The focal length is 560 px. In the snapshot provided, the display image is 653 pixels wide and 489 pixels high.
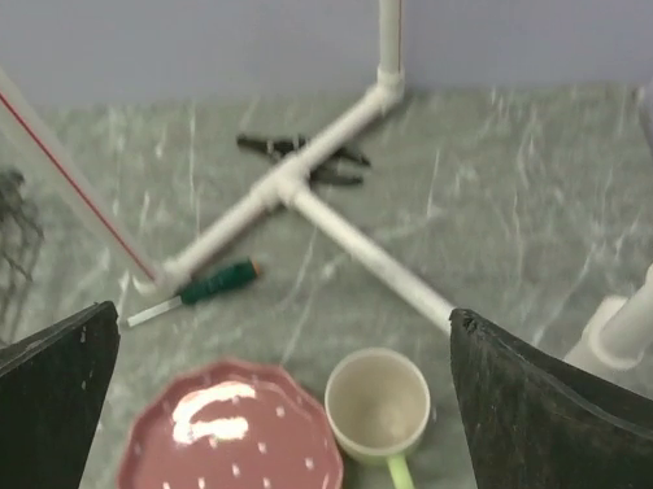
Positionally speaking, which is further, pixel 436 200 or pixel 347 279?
pixel 436 200

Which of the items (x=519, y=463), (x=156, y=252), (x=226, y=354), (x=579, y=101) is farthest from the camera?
(x=579, y=101)

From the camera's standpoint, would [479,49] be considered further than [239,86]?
No

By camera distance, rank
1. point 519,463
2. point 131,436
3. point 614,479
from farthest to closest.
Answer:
point 131,436
point 519,463
point 614,479

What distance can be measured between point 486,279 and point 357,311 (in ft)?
0.456

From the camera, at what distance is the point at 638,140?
2.214 feet

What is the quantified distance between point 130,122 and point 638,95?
66.1 cm

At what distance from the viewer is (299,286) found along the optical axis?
0.613 m

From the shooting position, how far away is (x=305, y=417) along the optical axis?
50.0cm

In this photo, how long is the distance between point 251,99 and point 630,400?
736 millimetres

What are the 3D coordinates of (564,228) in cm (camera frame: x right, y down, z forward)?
(25.7, -1.7, 62.2)

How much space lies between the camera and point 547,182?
0.656m

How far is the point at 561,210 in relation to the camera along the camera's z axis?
634mm

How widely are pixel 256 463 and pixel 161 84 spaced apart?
519 millimetres

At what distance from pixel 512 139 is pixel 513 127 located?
0.019 meters

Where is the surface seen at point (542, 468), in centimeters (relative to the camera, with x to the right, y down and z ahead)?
(3.4, 3.6, 9.1)

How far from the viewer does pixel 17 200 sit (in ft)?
2.248

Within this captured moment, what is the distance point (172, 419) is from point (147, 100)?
0.473 m

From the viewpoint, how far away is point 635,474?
6.6 cm

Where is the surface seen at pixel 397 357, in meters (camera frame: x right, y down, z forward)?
(0.057, 0.091, 0.456)

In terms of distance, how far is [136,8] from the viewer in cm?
65.9

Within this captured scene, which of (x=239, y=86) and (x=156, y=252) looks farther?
(x=239, y=86)

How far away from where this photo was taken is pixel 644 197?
0.633m
